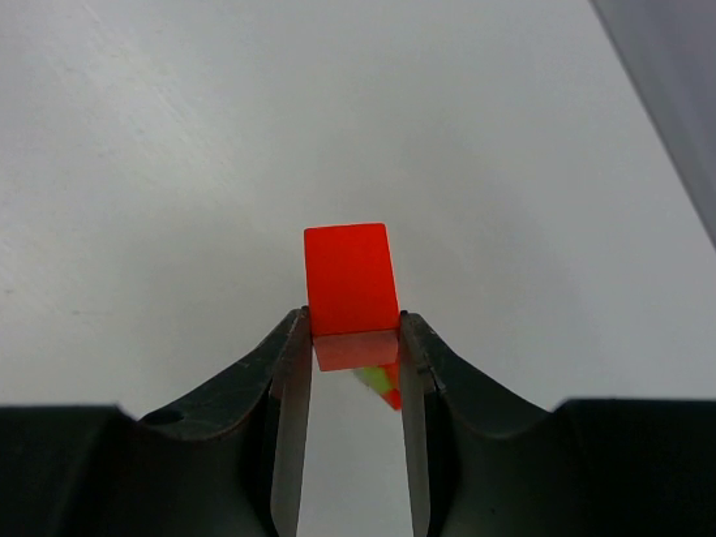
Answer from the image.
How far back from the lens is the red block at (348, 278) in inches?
roughly 5.8 inches
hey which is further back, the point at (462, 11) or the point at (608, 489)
the point at (462, 11)
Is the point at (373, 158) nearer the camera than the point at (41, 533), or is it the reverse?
the point at (41, 533)
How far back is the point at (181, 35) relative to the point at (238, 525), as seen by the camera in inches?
roughly 8.7 inches
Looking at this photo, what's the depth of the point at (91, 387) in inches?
roughly 11.6 inches
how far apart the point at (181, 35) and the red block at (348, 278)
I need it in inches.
roughly 8.5 inches
